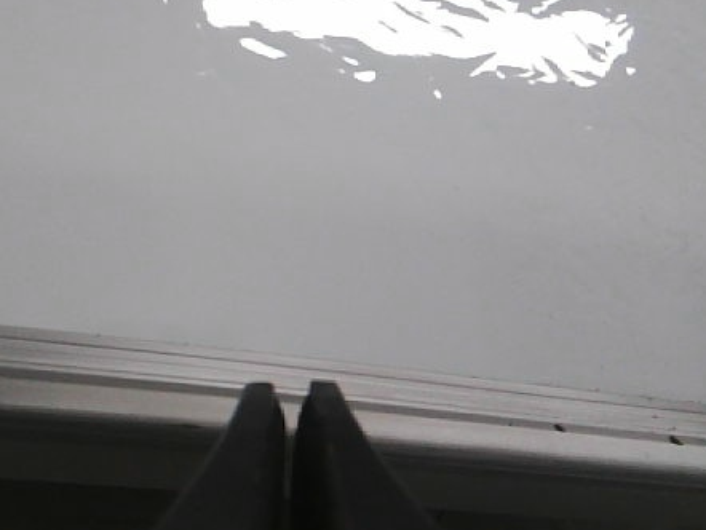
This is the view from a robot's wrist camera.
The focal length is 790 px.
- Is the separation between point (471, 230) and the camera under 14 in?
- Yes
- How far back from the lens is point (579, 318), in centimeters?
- 21.4 cm
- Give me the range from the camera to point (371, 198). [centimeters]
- 20.0 cm
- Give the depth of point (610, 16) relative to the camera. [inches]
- 8.8 in
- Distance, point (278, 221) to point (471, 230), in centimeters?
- 5.1 cm
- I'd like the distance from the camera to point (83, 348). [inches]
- 6.8 in
